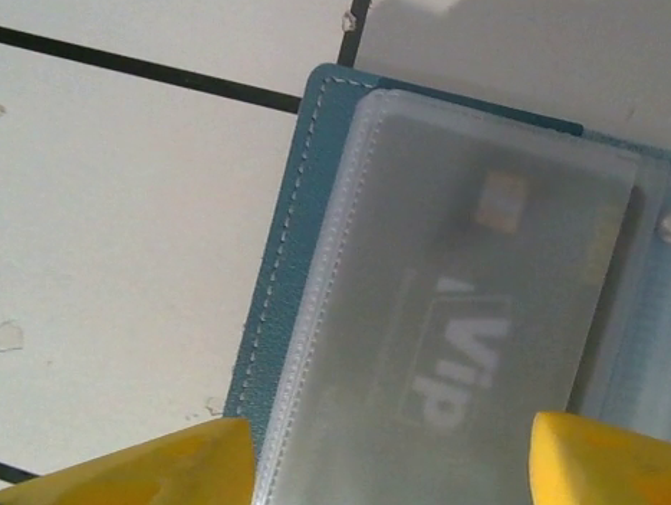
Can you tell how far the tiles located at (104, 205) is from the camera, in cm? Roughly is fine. about 14 cm
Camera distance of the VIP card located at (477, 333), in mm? about 112 mm
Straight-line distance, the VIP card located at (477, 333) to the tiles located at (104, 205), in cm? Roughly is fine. about 9 cm
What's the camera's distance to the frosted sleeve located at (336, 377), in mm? about 118 mm
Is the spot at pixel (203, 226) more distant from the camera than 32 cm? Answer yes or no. no
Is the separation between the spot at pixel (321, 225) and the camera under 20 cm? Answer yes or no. yes
